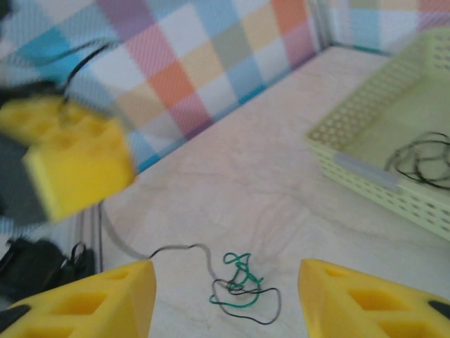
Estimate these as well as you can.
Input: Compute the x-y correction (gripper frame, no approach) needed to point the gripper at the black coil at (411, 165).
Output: right: 25.5 cm and down: 8.6 cm
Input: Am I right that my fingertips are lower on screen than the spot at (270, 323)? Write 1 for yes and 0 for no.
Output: 0
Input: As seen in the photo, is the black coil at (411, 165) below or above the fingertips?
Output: above
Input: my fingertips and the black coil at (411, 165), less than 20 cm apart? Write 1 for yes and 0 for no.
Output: 0
